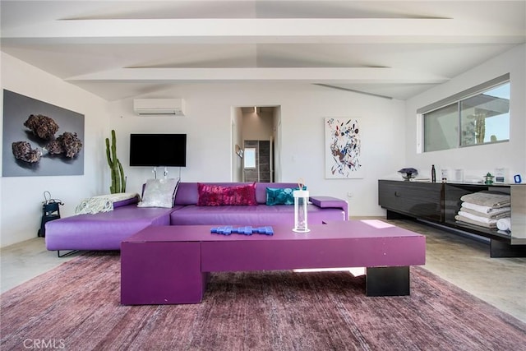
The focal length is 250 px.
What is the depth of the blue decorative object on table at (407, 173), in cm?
435.2
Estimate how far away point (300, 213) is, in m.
1.880
